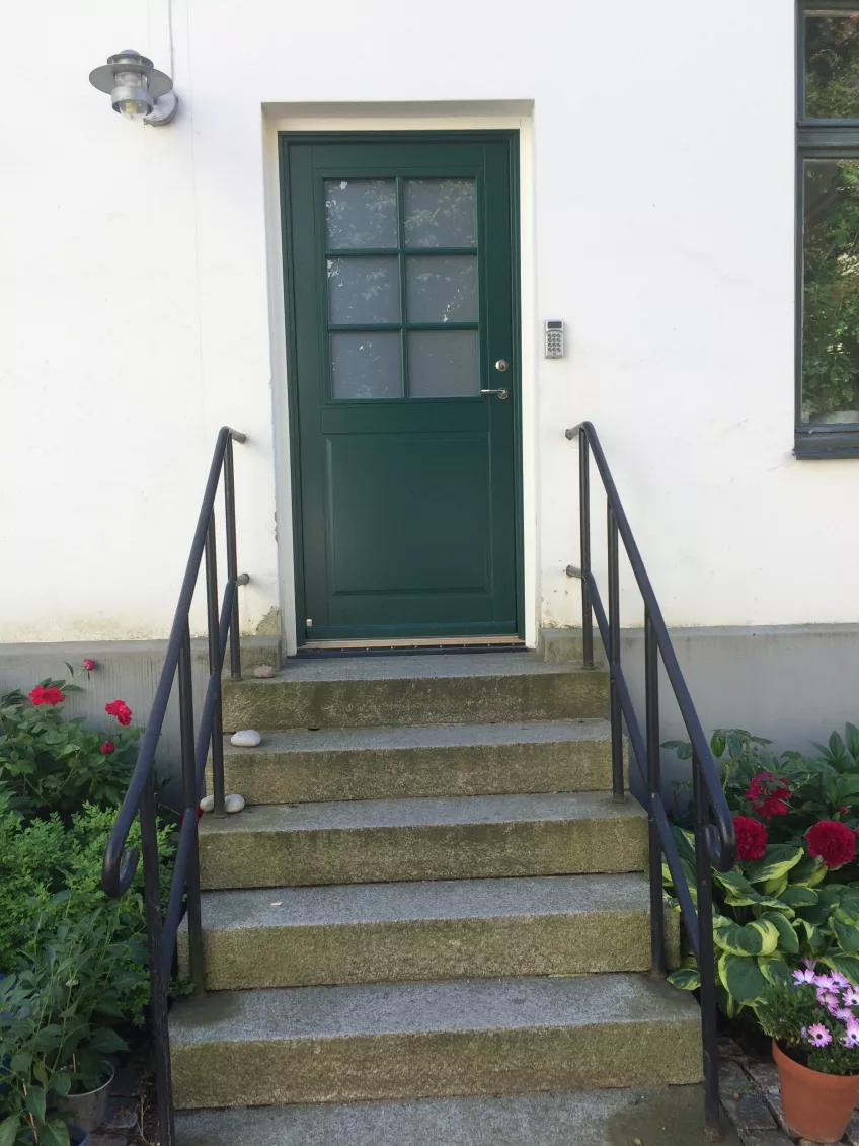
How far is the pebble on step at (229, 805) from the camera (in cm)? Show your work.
Opposite edges: (199, 805), (245, 803)
True span ≈ 15.1 cm
Apparent span = √((245 − 199)² + (805 − 803)²) = 46 px
Focal length ≈ 940 px
Distance = focal length × true span / apparent span = 940 × 15.1 / 46 = 308.6 cm
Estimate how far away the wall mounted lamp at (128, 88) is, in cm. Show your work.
Opposite edges: (107, 59), (170, 123)
True span ≈ 31.9 cm
Apparent span = √((170 − 107)² + (123 − 59)²) = 90 px
Distance = focal length × true span / apparent span = 940 × 31.9 / 90 = 333.2 cm
